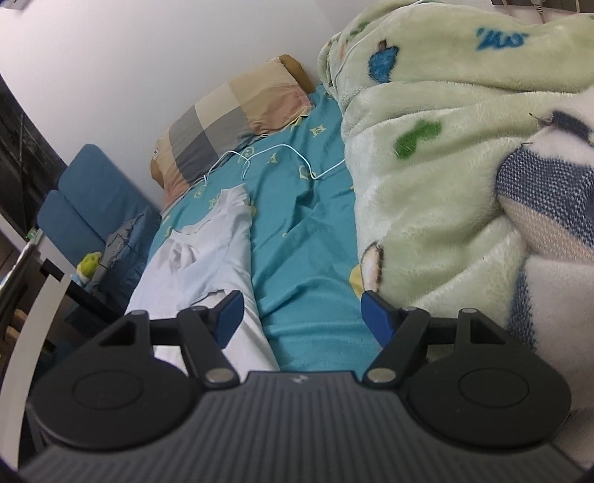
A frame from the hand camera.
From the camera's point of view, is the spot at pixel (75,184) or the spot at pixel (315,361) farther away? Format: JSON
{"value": "spot at pixel (75,184)"}

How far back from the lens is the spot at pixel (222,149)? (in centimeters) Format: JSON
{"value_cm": 95.9}

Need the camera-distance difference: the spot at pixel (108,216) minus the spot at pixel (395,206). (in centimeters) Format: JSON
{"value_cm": 107.3}

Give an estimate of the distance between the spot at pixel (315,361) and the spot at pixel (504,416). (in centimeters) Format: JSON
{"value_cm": 25.2}

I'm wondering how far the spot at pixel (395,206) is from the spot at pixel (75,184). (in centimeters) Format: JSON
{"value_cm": 163.0}

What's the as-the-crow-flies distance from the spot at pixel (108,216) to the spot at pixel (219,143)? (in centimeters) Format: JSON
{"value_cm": 85.1}

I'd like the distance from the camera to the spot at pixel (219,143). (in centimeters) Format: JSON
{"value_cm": 96.5}

